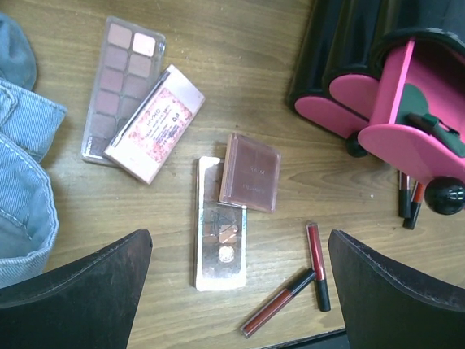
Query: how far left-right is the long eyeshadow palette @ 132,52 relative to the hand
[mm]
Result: left: 104
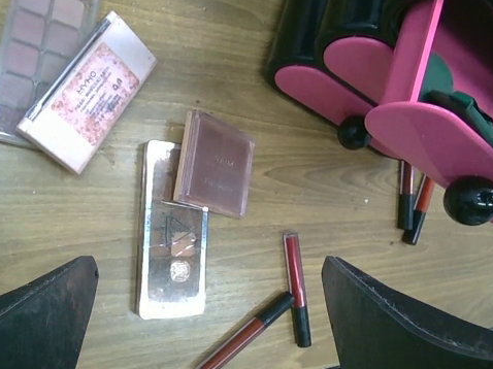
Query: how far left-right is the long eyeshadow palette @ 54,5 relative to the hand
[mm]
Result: left: 106
